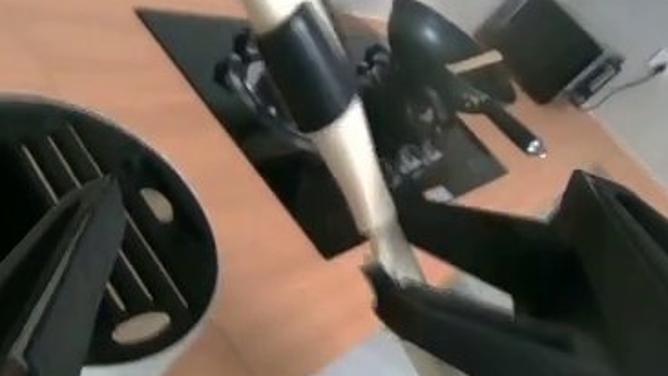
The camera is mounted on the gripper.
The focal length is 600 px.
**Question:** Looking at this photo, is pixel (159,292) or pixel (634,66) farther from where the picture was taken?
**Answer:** Pixel (634,66).

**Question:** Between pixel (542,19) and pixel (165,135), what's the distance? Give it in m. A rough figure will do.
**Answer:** 1.3 m.

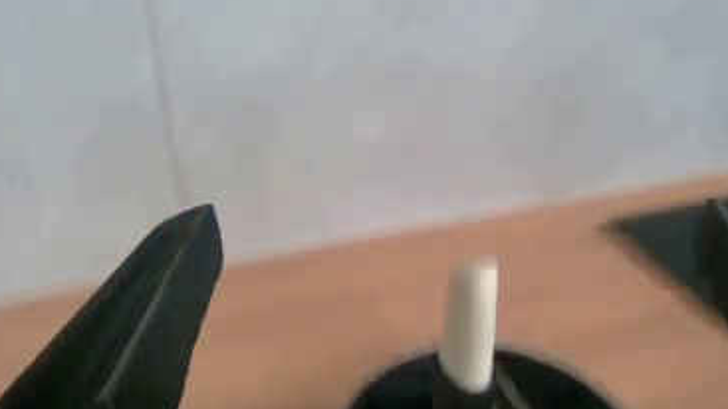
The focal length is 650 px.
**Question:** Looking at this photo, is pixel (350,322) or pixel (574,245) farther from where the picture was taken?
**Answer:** Pixel (574,245).

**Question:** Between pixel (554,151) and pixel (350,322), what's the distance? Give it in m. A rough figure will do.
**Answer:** 0.4 m.

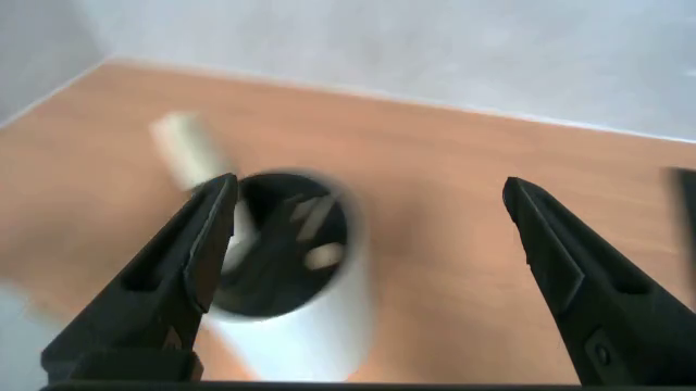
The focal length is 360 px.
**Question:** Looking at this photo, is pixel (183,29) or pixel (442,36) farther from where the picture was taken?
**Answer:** Pixel (183,29).

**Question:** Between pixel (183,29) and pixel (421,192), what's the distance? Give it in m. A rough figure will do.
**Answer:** 0.7 m.

